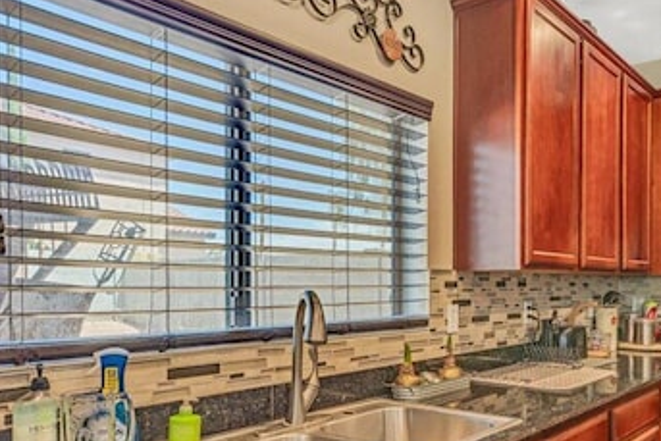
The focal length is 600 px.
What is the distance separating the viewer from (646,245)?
3.12 metres

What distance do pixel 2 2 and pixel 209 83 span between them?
1.61ft

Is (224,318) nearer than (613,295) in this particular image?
Yes

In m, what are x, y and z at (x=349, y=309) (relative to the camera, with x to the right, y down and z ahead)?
(0.07, 0.31, 2.06)

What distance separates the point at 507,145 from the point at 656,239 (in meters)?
1.58

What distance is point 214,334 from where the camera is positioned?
1655 millimetres

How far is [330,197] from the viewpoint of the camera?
6.65 ft

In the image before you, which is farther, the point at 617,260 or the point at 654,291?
the point at 654,291

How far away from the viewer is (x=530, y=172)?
7.31 feet

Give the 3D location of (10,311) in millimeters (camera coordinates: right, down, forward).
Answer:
(-652, 197, 1353)

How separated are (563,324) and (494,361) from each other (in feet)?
2.12

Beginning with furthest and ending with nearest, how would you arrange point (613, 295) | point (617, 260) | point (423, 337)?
point (613, 295), point (617, 260), point (423, 337)

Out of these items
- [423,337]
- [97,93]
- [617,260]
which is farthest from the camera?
[617,260]

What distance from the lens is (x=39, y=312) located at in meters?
1.39

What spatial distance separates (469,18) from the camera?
2438 millimetres

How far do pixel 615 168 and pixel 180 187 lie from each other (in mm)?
2159

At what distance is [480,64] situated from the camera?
2.38 metres

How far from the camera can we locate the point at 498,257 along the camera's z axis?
2.22 meters

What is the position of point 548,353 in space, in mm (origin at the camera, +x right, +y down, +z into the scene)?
(1047, 637, 2694)

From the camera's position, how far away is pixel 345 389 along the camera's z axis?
1910 millimetres

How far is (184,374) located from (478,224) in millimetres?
1267

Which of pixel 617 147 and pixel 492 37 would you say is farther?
pixel 617 147

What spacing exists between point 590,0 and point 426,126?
4.59 ft
